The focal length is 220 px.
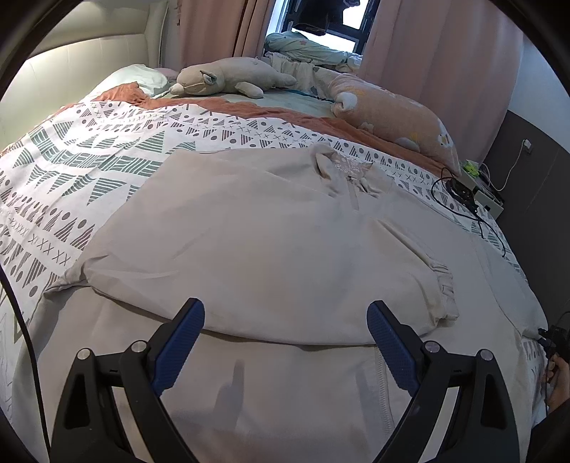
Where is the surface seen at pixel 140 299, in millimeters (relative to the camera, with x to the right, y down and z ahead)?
(-118, 49, 151)

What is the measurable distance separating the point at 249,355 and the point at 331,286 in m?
0.104

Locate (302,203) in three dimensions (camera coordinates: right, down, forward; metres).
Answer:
(0.027, -0.052, 0.298)

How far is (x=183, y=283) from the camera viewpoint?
0.177 meters

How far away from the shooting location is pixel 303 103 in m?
0.849

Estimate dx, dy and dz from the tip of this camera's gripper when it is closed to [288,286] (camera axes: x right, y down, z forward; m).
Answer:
(0.005, 0.008, 0.071)

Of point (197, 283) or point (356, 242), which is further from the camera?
point (356, 242)

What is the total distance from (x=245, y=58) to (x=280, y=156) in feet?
2.819

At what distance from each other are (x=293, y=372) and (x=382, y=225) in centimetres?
24.7

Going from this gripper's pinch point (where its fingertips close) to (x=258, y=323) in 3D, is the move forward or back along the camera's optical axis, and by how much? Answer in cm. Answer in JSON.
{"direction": "forward", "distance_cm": 3.8}

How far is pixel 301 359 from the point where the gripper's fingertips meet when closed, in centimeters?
6.5

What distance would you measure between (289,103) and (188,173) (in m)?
0.721

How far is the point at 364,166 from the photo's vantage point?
452mm

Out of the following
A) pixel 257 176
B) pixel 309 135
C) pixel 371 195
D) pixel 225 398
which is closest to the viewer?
pixel 225 398

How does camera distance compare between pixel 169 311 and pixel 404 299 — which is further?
pixel 404 299

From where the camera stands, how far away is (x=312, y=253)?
9.35 inches

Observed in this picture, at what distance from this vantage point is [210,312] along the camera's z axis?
165 mm

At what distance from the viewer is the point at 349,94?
2.189 feet

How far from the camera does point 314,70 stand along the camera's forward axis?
1036mm

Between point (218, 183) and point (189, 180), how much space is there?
4.4 cm

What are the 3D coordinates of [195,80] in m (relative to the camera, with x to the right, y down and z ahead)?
(-0.352, -0.645, 0.660)

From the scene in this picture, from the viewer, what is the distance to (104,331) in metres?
0.126

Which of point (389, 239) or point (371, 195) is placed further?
point (371, 195)

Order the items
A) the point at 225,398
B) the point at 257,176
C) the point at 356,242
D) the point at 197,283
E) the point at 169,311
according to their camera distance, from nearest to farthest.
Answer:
the point at 225,398
the point at 169,311
the point at 197,283
the point at 356,242
the point at 257,176

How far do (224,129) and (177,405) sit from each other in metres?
0.501

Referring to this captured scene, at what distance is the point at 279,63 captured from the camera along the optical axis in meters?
1.005

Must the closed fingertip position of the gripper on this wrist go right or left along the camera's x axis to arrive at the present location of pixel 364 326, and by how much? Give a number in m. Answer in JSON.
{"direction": "right", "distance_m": 0.076}
